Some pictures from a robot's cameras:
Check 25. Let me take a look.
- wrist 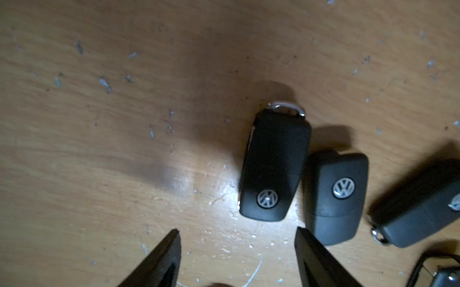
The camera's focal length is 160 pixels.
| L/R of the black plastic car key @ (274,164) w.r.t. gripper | right |
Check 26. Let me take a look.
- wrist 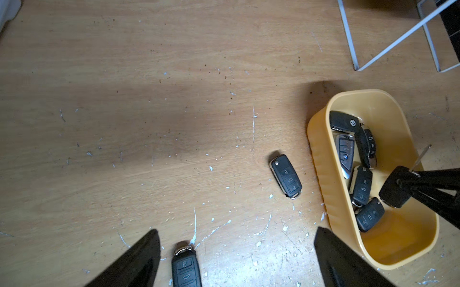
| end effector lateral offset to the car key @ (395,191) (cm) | 25.0 right |
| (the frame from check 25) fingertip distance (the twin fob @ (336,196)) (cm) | 6.4 |
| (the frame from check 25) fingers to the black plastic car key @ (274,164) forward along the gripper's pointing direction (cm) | 1.2 |
